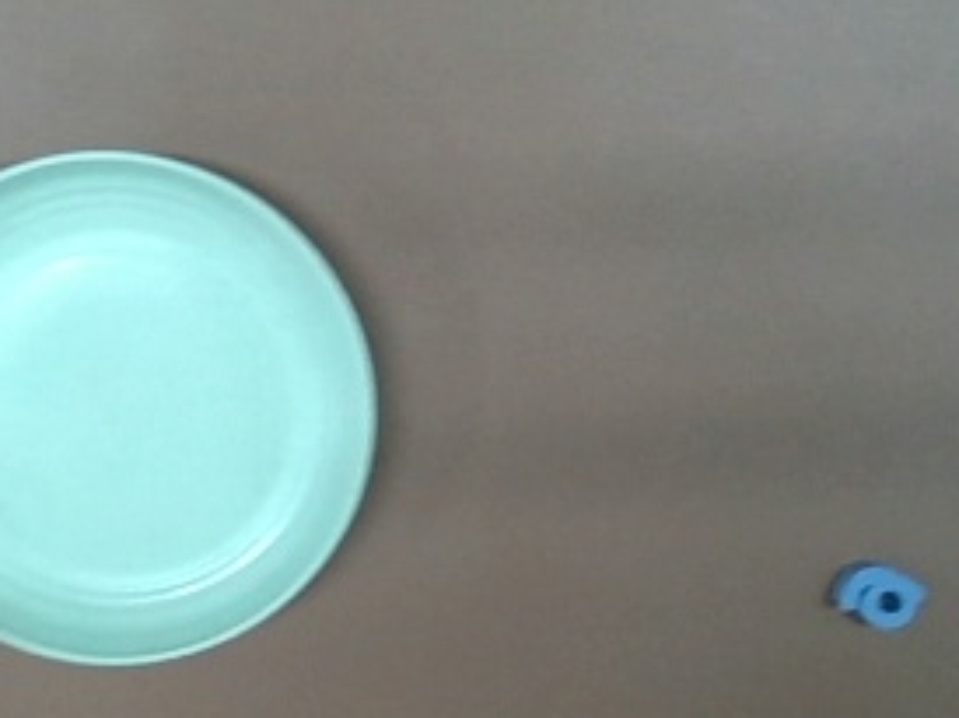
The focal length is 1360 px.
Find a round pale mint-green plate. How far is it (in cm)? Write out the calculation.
Location: (110, 401)
Opposite edges: (110, 152), (110, 663)
Size in pixels = 663 − 152 = 511 px
True size ≈ 20.0 cm
Depth = focal length × true size ÷ size in pixels = 1360 × 20.0 ÷ 511 = 53.2 cm
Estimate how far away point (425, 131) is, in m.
0.52
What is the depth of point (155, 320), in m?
0.53
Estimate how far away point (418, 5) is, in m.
0.51
